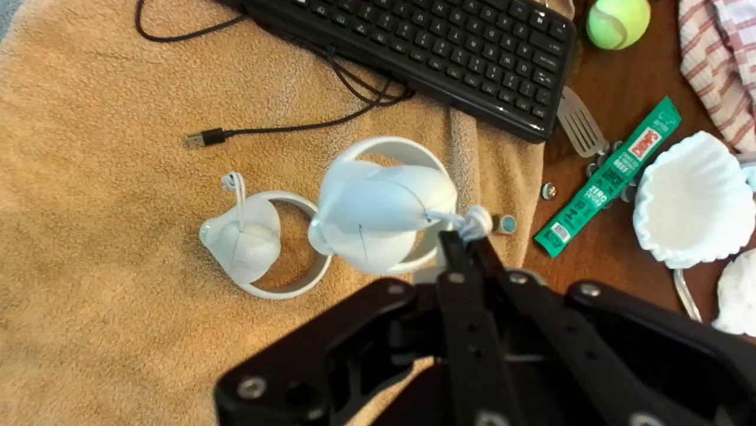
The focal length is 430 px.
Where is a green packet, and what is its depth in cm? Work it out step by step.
Position in the image: (610, 178)
Opposite edges: (599, 167), (623, 189)
Apparent size = √((623 − 599)² + (189 − 167)²) = 33 px
Real size ≈ 3.5 cm
Depth = focal length × real size / apparent size = 430 × 3.5 / 33 = 45.6 cm
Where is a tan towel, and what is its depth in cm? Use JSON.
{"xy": [119, 248], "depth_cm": 35.5}
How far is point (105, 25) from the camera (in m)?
0.362
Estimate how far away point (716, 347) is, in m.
0.097
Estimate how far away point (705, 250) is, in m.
0.482
